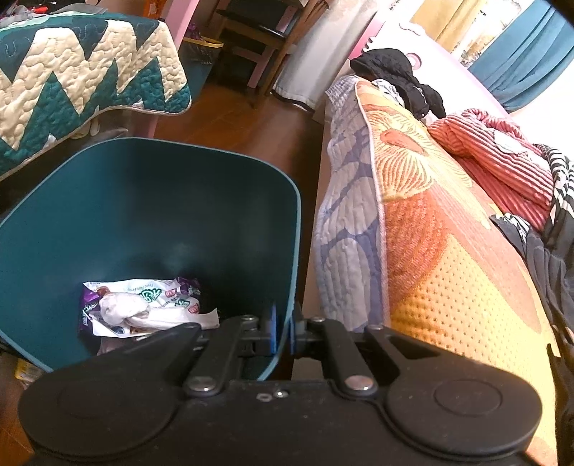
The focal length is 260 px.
quick q: the teal bin @ (143, 200) under 200 millimetres from the cam? Yes or no?
No
Tell me the distance from the viewpoint to the point at (155, 258). Give it in mm. Roughly is fine. Spell it out.
Two hundred seventy-six millimetres
Can you tell if the point at (173, 170) is more than 100 millimetres away from the camera? Yes or no?
Yes
dist the point at (173, 170) to the teal bin @ (143, 200)? Give it in mm. Roughly is fine. Spell it out.
Forty-seven millimetres
